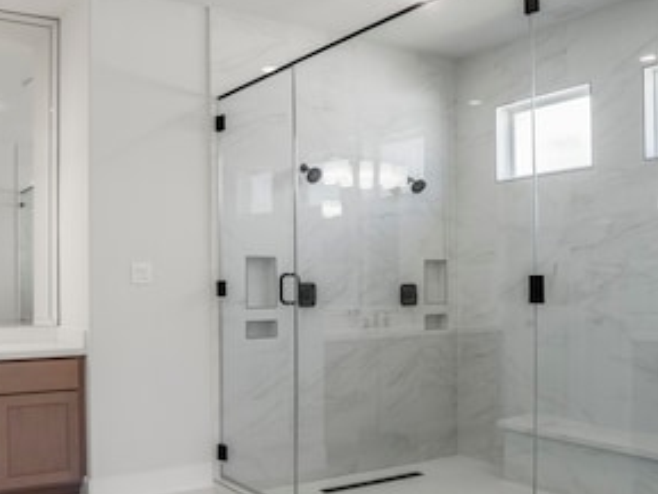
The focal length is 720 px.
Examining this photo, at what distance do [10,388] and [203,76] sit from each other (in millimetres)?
2079

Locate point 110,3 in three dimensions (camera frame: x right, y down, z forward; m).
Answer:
(-1.20, -1.33, 3.84)

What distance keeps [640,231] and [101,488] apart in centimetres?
283

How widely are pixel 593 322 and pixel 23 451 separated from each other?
8.98 ft

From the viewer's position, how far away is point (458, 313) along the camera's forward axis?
3140 millimetres

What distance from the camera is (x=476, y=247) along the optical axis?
304 cm

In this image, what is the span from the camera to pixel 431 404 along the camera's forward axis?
3290 mm

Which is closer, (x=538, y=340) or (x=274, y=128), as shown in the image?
(x=538, y=340)

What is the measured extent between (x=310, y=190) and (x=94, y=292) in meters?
1.28

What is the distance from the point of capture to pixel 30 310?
4.05m

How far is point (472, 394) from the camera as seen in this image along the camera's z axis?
3016 millimetres

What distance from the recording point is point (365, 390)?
363 centimetres

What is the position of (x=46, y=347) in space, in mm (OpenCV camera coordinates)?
(-1562, 554, 3746)

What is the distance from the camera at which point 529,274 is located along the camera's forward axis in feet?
9.14

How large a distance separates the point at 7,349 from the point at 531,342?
2564mm

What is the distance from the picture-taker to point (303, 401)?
3.83 meters

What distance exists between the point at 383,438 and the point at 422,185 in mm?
1225

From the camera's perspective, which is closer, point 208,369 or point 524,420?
point 524,420

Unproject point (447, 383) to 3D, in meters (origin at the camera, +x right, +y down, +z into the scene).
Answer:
(0.48, 0.59, 3.16)

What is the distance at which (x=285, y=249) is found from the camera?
390 cm
